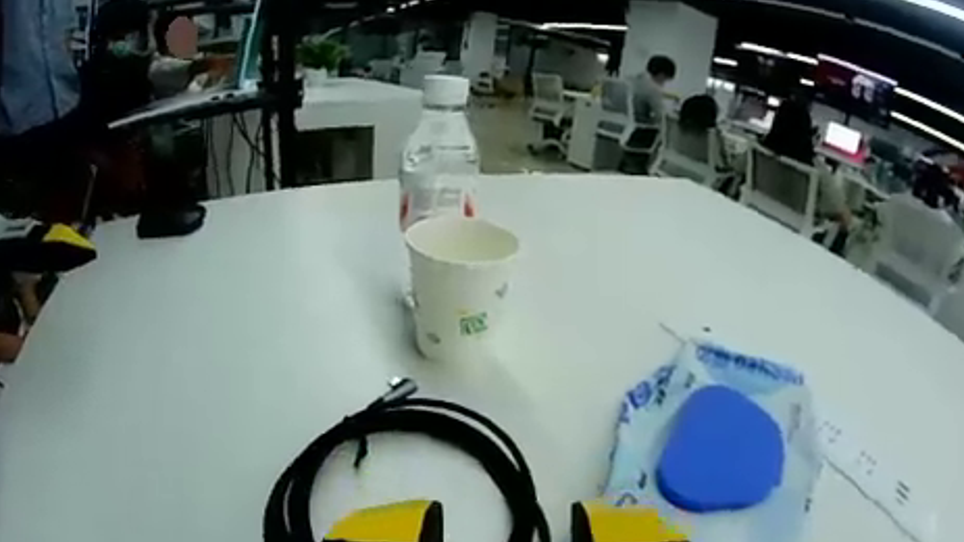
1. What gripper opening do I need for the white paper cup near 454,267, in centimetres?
Somewhere near 5.9 cm.
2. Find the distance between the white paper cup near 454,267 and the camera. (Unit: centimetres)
25.1 cm or so.
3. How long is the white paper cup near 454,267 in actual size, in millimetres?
I'd put the white paper cup near 454,267 at 94 mm.
